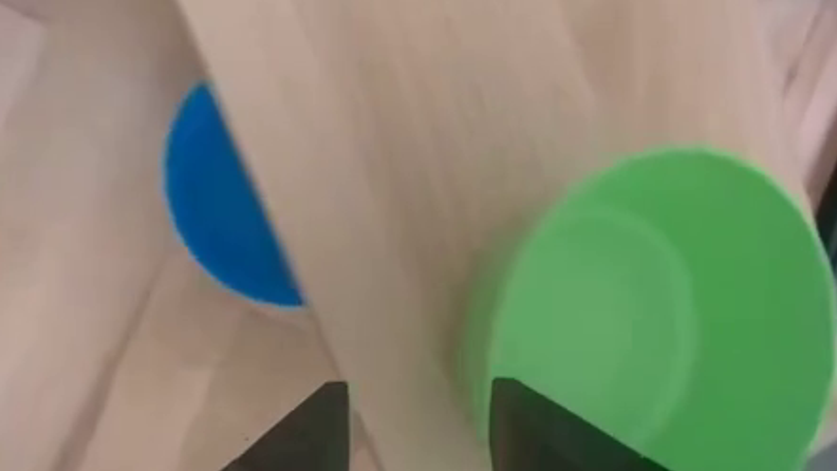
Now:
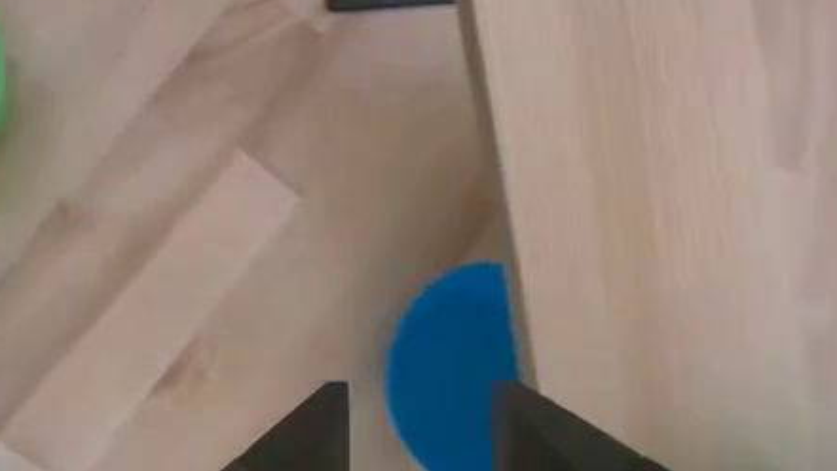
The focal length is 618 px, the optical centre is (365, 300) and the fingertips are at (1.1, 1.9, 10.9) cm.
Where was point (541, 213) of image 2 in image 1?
out of view
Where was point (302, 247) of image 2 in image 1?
[64, 79]
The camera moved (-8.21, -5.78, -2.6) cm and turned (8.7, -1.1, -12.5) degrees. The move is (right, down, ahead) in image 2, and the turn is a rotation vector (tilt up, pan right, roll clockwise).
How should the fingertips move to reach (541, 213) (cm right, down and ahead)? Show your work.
Match in image 1: out of view, so can't triangulate
Estimated depth ≈ 20.9 cm
Right of the camera = (x - centre x) · depth / focal length = (541 - 365) · 20.9 / 618 = 6.0 cm
Down from the camera = (y - centre y) · depth / focal length = (213 - 300) · 20.9 / 618 = -2.9 cm
Offset = (right, down, depth) - fingertips = (6.0, -2.9, 20.9) - (1.1, 1.9, 10.9) = (4.9, -4.8, 10.0) cm
Would closing now pinch that exact spot? no
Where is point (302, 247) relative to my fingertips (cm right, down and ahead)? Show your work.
Match in image 1: (64, 79)
Lens distortion: small
With the camera's turn undone = (64, 79) rotated by (-8.7, 1.1, 12.5) degrees = (134, 126)
Shift in x = 134 - 302 = -168 px
Pixels from centre = 134 - 365 = -231 px
Depth = (focal length · move right - pixels from centre · move ahead) / shift = (618 · (-8.21) - (-231) · (-2.6)) / (-168) = (-5073.78 - 600.6) / (-168) = -5674.38 / (-168) = 33.8 cm
Right of the camera = (x - centre x) · depth / focal length = (302 - 365) · 33.8 / 618 = -3.4 cm
Down from the camera = (y - centre y) · depth / focal length = (247 - 300) · 33.8 / 618 = -2.9 cm
Offset = (right, down, depth) - fingertips = (-3.4, -2.9, 33.8) - (1.1, 1.9, 10.9) = (-4.5, -4.8, 22.9) cm
Would closing now pinch that exact spot? no
